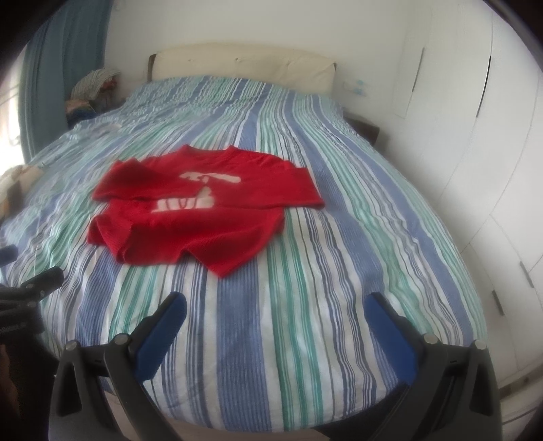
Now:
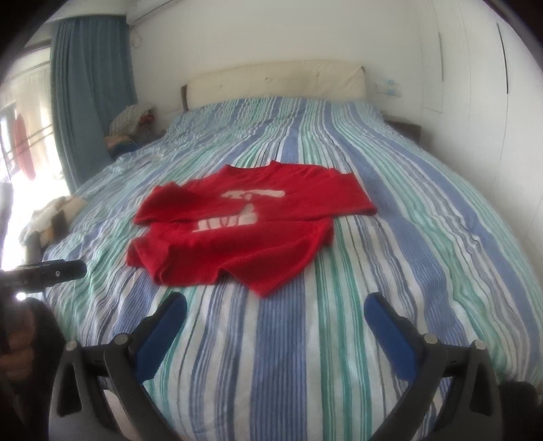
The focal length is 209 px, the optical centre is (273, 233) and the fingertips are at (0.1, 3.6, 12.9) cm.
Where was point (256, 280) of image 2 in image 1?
[215, 262]
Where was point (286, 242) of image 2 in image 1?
[243, 228]
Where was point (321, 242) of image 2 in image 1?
[274, 230]
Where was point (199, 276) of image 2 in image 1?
[160, 256]
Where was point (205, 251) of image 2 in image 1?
[166, 232]
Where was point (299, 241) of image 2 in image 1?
[254, 228]
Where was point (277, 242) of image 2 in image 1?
[234, 227]
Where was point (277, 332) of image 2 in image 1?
[235, 310]
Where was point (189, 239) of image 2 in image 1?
[151, 219]
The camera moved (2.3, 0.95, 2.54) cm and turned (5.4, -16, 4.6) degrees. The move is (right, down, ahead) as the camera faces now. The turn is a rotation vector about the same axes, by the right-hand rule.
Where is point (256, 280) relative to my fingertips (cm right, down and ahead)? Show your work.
In image 1: (215, 262)
Lens distortion: too large to triangulate
Depth by eye ≈ 23.7 cm
Right of the camera ≈ -2.0 cm
Down from the camera ≈ 5.5 cm
Offset = (right, down, depth) - fingertips = (-2.0, 5.5, 23.7) - (0.1, 3.6, 12.9) = (-2.1, 1.9, 10.8) cm
Would the fingertips close on that exact spot? no
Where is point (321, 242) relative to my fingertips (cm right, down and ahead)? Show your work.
In image 1: (274, 230)
Lens distortion: too large to triangulate
Depth by eye ≈ 25.7 cm
Right of the camera = (x - centre x) * depth / focal length = (321 - 273) * 25.7 / 209 = 5.9 cm
Down from the camera = (y - centre y) * depth / focal length = (242 - 233) * 25.7 / 209 = 1.1 cm
Offset = (right, down, depth) - fingertips = (5.9, 1.1, 25.7) - (0.1, 3.6, 12.9) = (5.8, -2.5, 12.8) cm
Would the fingertips close on that exact spot? no
